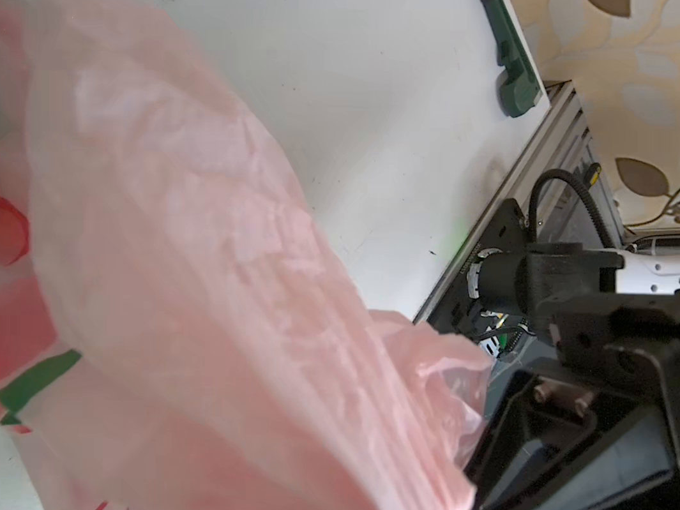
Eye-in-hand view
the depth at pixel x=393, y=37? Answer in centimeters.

39.1 centimeters

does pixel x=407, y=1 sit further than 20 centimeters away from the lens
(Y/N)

Y

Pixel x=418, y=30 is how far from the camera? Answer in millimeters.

405 millimeters

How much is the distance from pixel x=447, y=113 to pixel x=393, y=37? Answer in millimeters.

86 millimeters

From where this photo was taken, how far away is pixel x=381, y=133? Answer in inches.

15.2 inches

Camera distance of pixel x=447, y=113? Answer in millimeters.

427 millimeters

